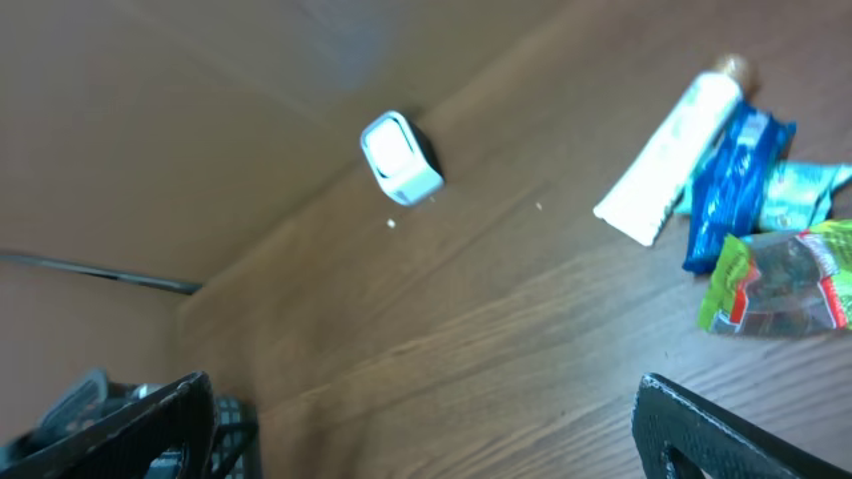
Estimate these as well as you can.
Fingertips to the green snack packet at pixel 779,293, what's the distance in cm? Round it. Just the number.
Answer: 41
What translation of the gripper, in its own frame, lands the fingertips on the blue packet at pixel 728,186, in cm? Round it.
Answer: right 29, then down 6, then forward 33
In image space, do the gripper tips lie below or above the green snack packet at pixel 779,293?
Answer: below
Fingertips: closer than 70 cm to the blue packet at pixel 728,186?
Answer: yes
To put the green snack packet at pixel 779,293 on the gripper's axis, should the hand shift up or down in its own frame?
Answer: down
